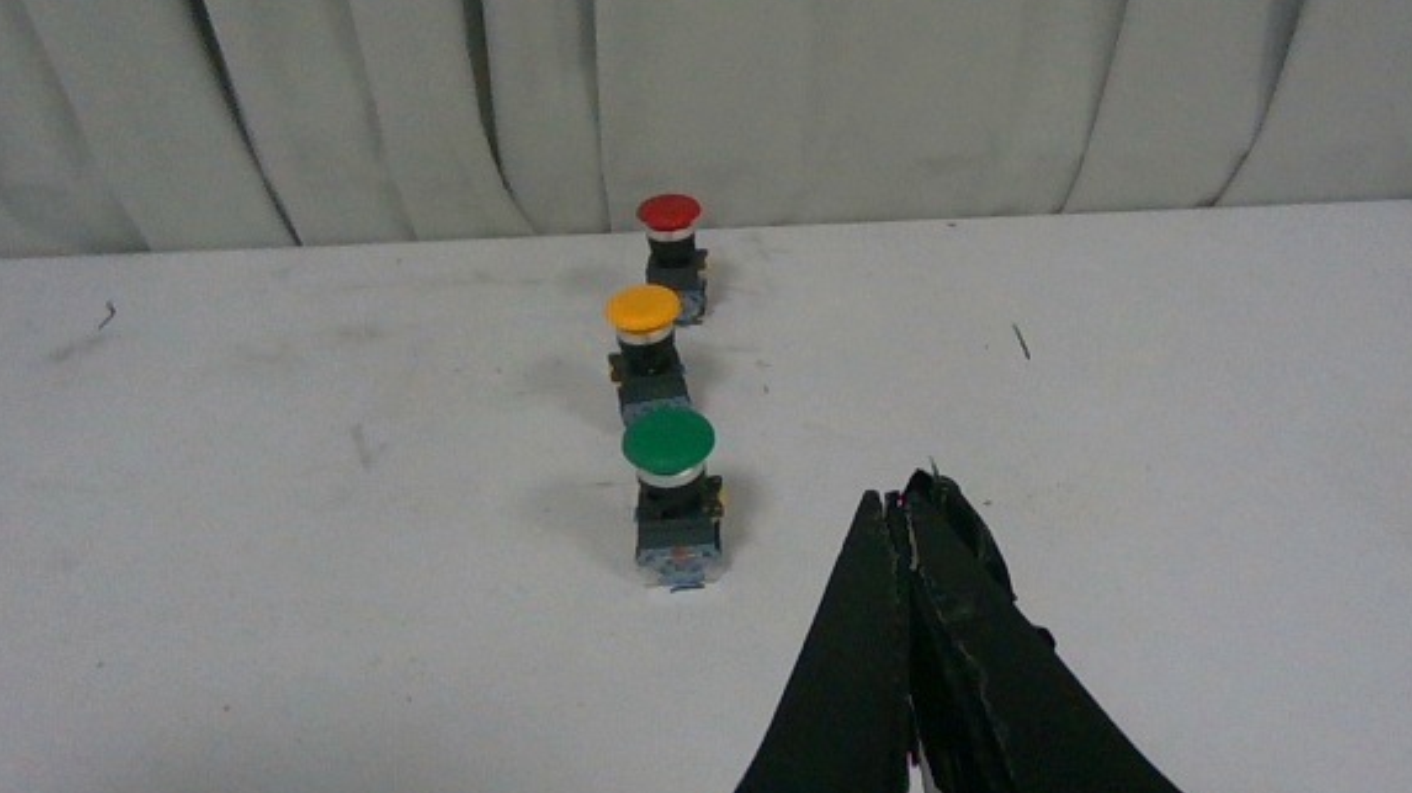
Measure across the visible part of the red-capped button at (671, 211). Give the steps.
Physical size ≈ 3.8 cm
Edge pixels: (637, 216), (700, 208)
Size in the image = sqrt((700 - 637)^2 + (216 - 208)^2) = 64 px
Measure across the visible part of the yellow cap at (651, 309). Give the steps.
Physical size ≈ 3.6 cm
Edge pixels: (607, 309), (678, 309)
Size in the image = 678 - 607 = 71 px
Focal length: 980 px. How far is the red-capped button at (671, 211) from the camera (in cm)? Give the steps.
Distance = focal length * physical size / size in the image = 980 * 3.8 / 64 = 58.2 cm
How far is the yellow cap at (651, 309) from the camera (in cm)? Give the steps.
Distance = focal length * physical size / size in the image = 980 * 3.6 / 71 = 49.7 cm
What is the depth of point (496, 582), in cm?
43.8
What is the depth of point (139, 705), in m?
0.39
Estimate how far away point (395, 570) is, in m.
0.45
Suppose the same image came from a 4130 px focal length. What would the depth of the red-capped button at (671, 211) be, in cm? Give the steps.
Distance = focal length * physical size / size in the image = 4130 * 3.8 / 64 = 245.2 cm
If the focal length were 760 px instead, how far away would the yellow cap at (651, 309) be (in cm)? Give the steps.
Distance = focal length * physical size / size in the image = 760 * 3.6 / 71 = 38.5 cm
